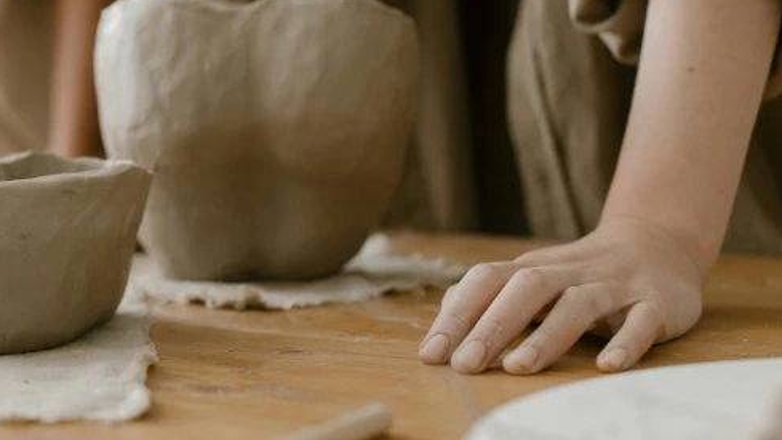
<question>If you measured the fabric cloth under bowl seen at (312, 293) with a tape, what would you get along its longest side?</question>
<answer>194 millimetres</answer>
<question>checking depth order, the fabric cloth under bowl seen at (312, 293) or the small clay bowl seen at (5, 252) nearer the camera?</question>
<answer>the small clay bowl</answer>
